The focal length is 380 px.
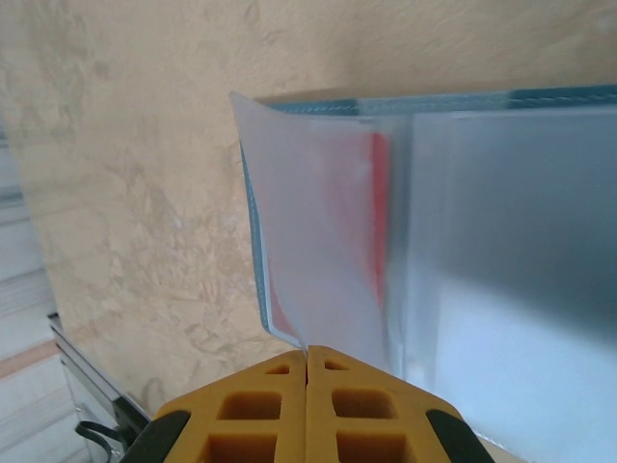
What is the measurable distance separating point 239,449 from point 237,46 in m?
0.141

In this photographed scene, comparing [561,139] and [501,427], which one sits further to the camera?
[501,427]

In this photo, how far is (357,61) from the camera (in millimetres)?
119

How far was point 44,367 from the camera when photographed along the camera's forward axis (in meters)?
0.550

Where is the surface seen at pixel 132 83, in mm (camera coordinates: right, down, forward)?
(-97, -81, 210)

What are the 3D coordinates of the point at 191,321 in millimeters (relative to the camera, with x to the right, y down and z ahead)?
(-74, 60, 244)

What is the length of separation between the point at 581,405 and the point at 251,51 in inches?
6.16

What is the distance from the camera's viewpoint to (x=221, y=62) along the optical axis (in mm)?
159

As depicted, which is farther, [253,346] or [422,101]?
[253,346]

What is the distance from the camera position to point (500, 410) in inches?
4.63

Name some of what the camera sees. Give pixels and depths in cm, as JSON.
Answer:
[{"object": "card", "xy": [381, 184], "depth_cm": 12.2}]

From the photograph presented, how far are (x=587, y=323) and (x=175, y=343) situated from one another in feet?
0.813

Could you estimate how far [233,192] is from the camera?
0.178 meters

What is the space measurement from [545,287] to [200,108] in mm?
154

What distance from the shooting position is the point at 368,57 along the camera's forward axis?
0.379ft

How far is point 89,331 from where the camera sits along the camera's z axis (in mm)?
414

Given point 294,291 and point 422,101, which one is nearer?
point 422,101

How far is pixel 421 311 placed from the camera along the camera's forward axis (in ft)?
0.414
